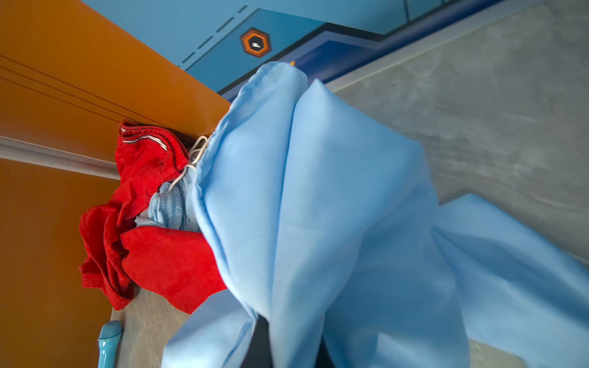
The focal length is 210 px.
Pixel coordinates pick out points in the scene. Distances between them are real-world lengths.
- How far is the spot at [503, 93] away from the spot at [59, 237]? Roughly is fine. Say it as you would aloud.
- One hundred five centimetres
- Of the spot at [319, 29] and the spot at [66, 74], which sits deeper in the scene?
- The spot at [66, 74]
- what depth is the spot at [91, 168] at
Roughly is fine. Say it as you would aloud.
- Seventy-one centimetres
- Camera-wise, the spot at [192, 110] or the spot at [461, 99], which is closer?
- The spot at [461, 99]
